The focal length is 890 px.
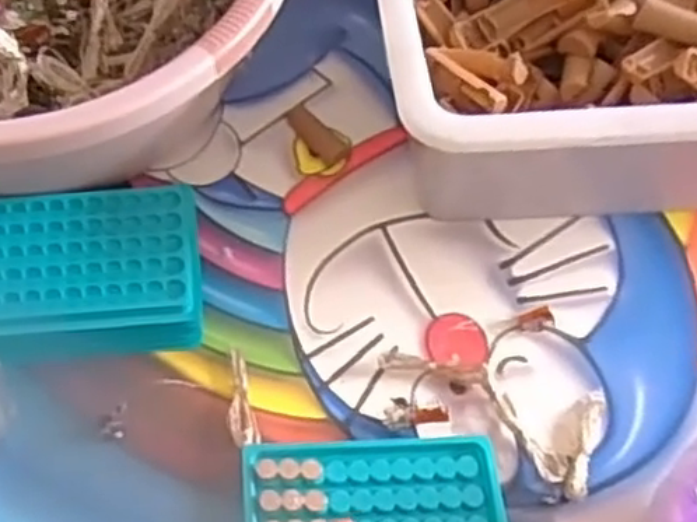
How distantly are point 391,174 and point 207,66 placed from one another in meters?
0.16

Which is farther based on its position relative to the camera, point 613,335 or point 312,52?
point 312,52

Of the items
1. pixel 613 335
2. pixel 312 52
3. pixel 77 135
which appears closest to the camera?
pixel 77 135

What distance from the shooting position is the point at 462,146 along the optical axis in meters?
0.46

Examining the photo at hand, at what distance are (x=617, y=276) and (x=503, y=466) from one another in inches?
5.72

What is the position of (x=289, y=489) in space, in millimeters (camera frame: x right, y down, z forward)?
(-32, 119, 466)

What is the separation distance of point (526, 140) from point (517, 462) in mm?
172

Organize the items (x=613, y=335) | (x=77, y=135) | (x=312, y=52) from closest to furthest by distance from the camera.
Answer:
(x=77, y=135), (x=613, y=335), (x=312, y=52)

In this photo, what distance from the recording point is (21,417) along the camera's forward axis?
46.5 cm

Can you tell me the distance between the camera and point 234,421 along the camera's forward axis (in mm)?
486

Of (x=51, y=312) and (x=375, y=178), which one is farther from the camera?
(x=375, y=178)

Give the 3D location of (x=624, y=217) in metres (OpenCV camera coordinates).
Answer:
(0.169, -0.027, 0.591)

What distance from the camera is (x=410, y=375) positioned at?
0.52 m

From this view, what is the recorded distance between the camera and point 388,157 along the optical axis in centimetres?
58.7

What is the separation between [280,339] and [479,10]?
21.9 cm

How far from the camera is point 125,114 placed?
46.2 cm

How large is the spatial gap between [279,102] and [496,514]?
0.30m

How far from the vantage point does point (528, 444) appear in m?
0.50

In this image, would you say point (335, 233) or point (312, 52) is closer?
point (335, 233)

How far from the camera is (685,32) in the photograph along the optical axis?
1.623ft

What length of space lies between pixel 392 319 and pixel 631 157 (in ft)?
0.59

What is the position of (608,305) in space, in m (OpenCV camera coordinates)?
(0.150, 0.026, 0.557)

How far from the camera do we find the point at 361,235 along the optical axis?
0.56 meters
